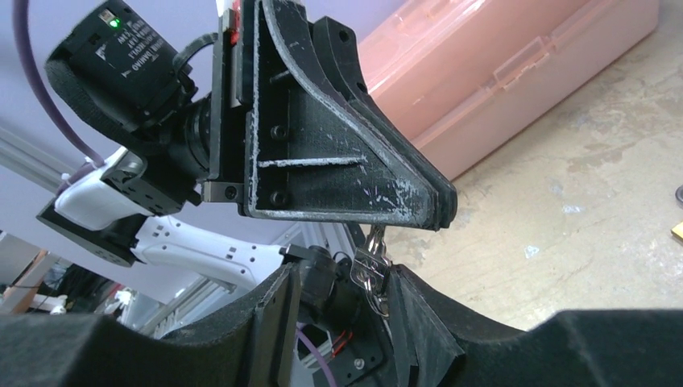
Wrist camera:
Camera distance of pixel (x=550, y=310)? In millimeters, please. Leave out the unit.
366
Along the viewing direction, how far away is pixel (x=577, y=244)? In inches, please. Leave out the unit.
15.2
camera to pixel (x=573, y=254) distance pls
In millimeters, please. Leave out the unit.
384
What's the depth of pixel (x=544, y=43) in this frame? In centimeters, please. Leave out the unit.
43.5
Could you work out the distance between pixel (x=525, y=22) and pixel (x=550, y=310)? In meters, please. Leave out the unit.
0.341
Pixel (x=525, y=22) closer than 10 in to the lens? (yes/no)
No
